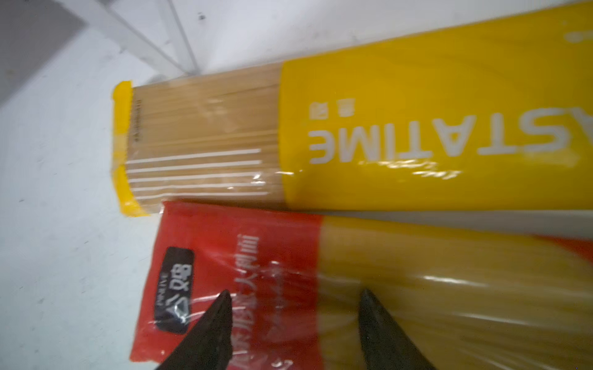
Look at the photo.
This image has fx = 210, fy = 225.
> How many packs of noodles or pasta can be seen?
There are two packs.
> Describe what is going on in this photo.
Two shiny packs of what looks like long pasta or noodles lie next to each other on a white surface, one in yellow wrapping and the other in red, each with a clear section showing the contents. The tips of two dark gripper fingers reach in from the bottom edge, over the red one. The picture is a bit blurry, and the lettering on the packs appears upside down.
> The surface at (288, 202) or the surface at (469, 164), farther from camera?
surface at (288, 202)
